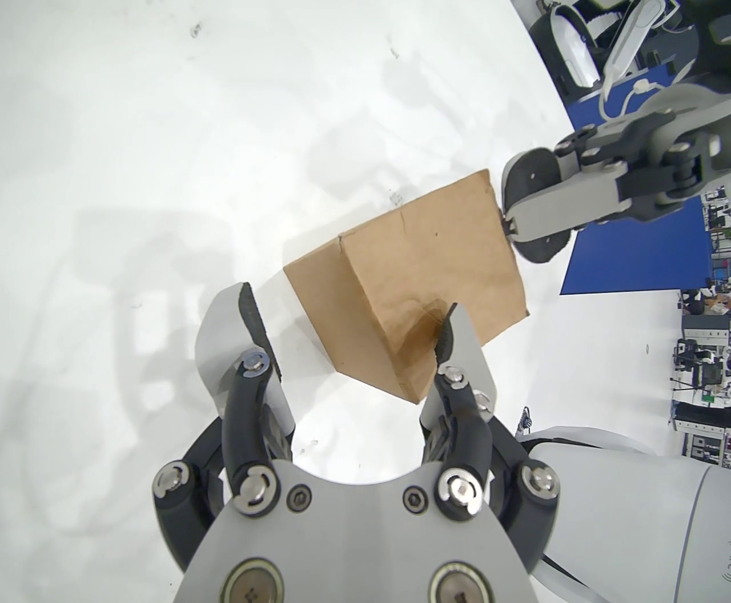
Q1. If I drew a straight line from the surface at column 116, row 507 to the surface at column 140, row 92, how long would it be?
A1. roughly 20.9 centimetres

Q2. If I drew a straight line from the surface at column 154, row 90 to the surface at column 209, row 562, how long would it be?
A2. roughly 20.2 centimetres

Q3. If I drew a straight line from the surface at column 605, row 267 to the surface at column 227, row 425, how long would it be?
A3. roughly 122.2 centimetres

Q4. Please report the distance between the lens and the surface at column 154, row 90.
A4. 13.5 centimetres, roughly.

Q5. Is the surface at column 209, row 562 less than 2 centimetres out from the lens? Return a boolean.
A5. False

